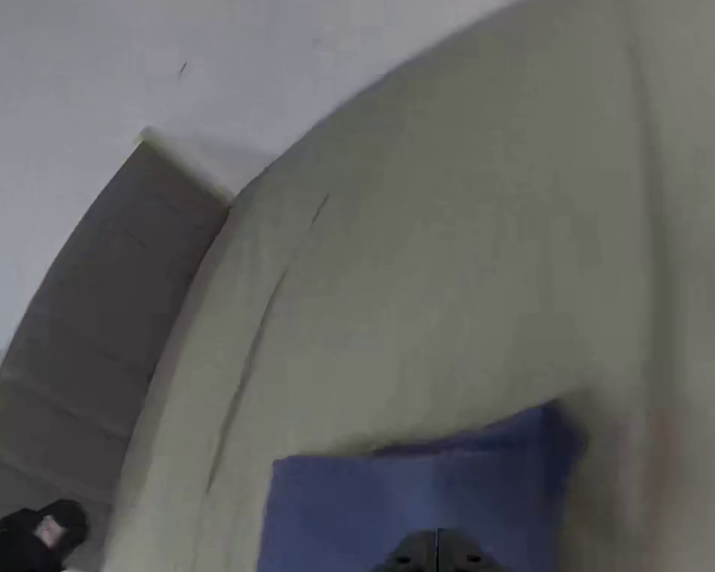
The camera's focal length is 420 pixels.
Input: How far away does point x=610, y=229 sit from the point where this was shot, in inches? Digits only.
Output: 10.3
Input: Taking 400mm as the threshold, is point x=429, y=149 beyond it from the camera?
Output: yes
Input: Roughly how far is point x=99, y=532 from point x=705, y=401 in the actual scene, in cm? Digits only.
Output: 103.4
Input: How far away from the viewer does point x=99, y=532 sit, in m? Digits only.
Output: 0.710
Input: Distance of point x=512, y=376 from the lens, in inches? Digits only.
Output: 9.9
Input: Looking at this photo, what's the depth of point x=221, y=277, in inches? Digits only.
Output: 35.1
